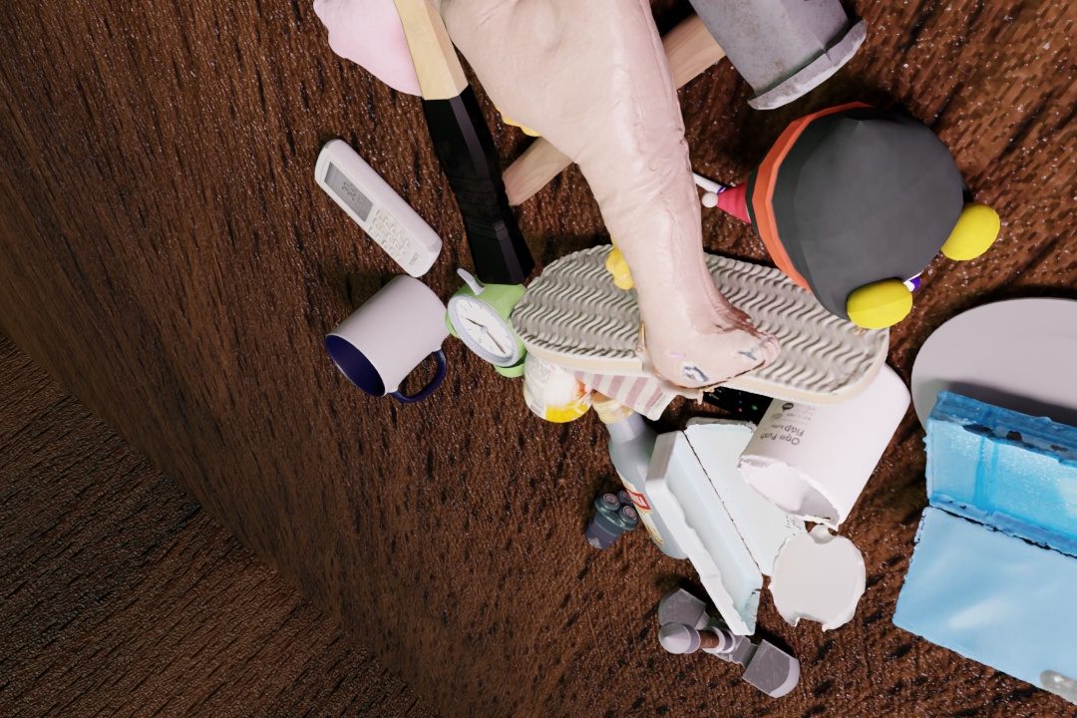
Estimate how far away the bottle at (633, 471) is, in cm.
79.6
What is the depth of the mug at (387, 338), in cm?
90.4
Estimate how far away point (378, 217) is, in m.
0.810
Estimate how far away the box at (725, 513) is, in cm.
75.9
